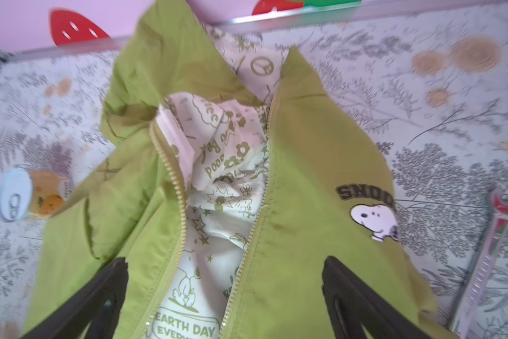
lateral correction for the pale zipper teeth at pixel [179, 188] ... Left.
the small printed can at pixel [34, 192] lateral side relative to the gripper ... Left.
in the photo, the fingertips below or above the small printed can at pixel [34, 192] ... Below.
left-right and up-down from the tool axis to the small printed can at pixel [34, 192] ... Left: 27.0 cm, down: 8.7 cm.
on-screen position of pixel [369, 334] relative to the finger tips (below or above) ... Below.
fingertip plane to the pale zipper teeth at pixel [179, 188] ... 7.3 cm.
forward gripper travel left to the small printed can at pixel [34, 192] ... 17.6 cm.
